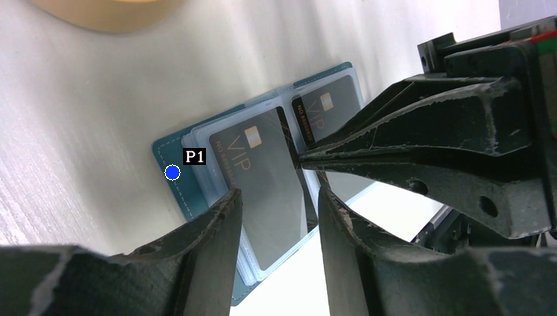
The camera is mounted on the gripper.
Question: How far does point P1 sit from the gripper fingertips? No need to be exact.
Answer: 2 inches

